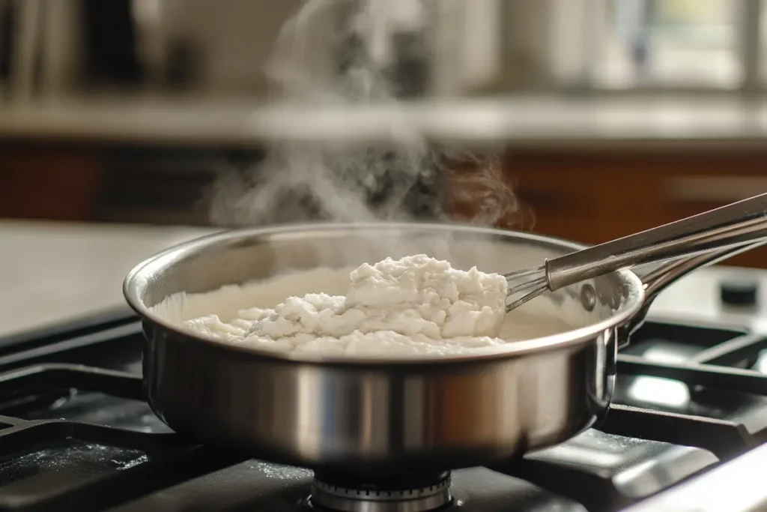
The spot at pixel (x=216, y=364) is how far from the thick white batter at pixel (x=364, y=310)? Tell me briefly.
~93 mm

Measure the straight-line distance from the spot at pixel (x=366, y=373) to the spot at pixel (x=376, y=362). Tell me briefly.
Best guess: 7 mm.

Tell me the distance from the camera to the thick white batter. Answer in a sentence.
I'd estimate 682 mm.

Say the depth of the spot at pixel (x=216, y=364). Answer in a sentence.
The depth is 611 mm.

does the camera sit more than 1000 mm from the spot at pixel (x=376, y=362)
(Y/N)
N

